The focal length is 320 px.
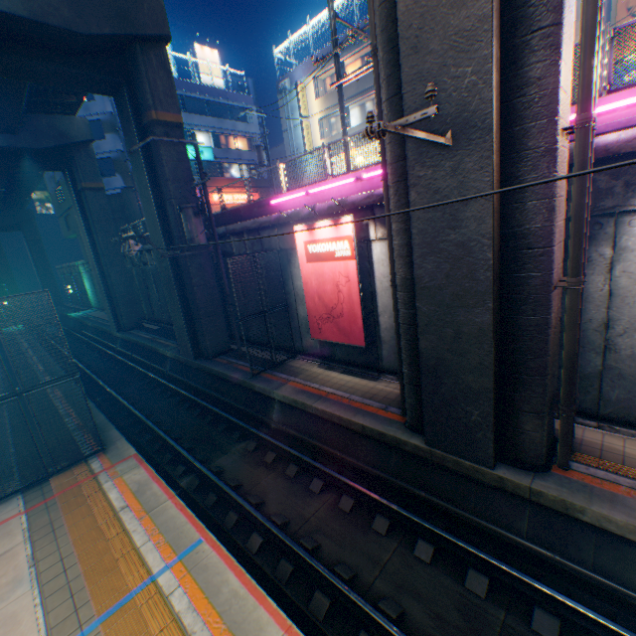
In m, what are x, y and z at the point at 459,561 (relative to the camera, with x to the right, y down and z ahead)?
(2.76, 4.75, 6.20)

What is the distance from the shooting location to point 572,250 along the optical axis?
5418mm

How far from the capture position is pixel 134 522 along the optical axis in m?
6.68

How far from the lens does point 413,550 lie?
21.3 feet

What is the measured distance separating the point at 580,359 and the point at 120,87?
19046 mm

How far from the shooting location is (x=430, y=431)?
24.7 feet

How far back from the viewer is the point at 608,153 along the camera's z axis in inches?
237

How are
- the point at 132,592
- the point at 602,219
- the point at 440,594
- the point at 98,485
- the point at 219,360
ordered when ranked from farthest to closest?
the point at 219,360, the point at 98,485, the point at 602,219, the point at 440,594, the point at 132,592

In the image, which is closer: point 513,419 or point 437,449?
point 513,419

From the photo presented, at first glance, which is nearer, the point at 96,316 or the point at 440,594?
the point at 440,594

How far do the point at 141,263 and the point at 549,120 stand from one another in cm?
2699

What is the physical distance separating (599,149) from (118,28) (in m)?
15.8

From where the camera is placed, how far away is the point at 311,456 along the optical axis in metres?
9.52

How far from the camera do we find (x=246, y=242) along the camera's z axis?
588 inches

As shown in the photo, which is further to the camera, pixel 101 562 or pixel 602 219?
pixel 602 219

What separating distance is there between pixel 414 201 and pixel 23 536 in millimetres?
10671

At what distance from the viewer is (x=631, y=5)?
1322 cm

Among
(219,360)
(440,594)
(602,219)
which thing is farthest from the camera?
(219,360)

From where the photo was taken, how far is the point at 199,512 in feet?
28.0

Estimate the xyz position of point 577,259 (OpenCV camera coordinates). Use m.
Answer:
(4.43, -0.99, 5.42)

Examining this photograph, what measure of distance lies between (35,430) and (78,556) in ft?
24.7

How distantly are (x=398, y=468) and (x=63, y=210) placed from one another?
46213 mm

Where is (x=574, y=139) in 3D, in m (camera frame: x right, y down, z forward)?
(4.08, -2.83, 5.05)
